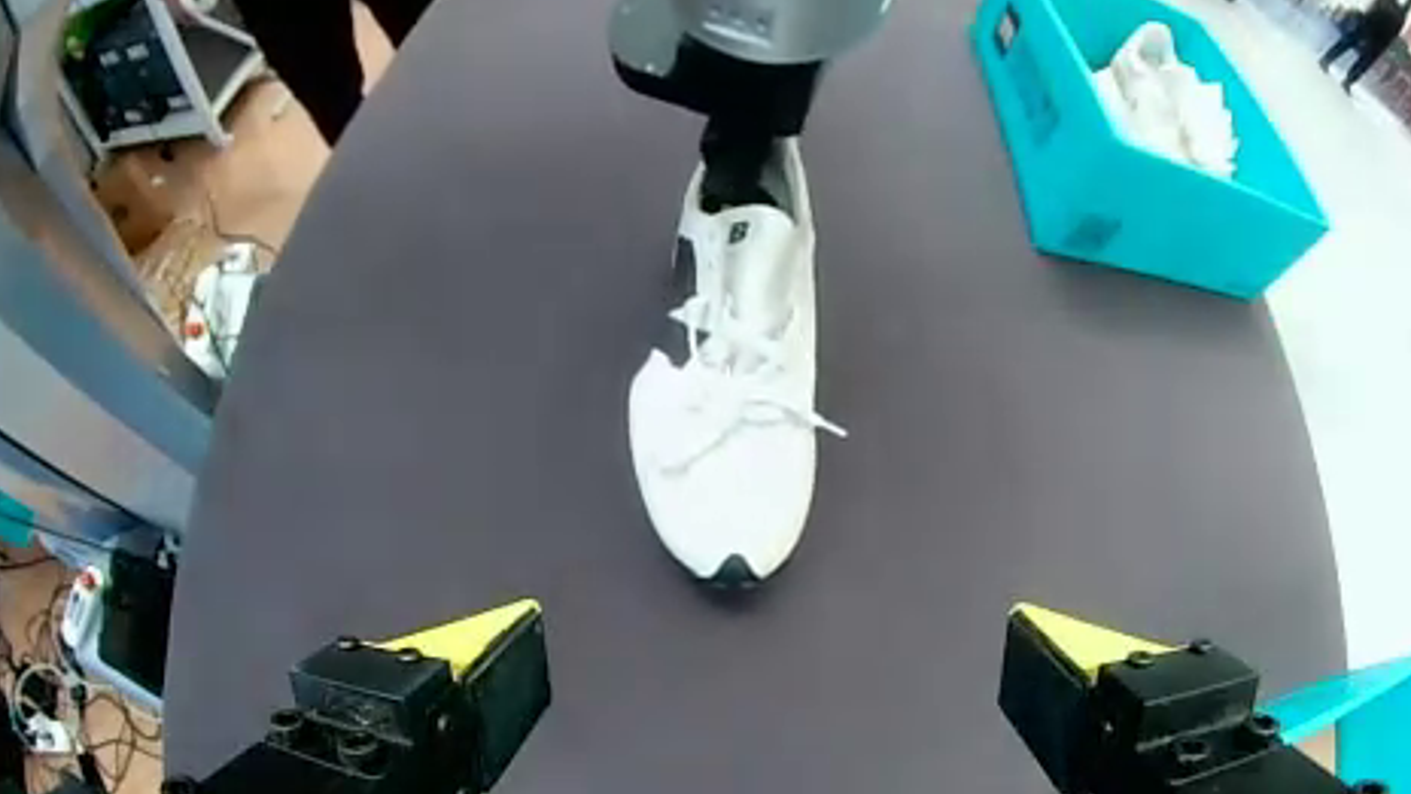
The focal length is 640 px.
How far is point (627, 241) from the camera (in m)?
0.458
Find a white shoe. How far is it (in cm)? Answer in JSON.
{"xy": [722, 418], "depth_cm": 33.1}
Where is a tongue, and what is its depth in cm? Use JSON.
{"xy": [755, 229], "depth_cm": 35.3}
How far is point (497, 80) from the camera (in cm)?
52.3
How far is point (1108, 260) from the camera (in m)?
0.523
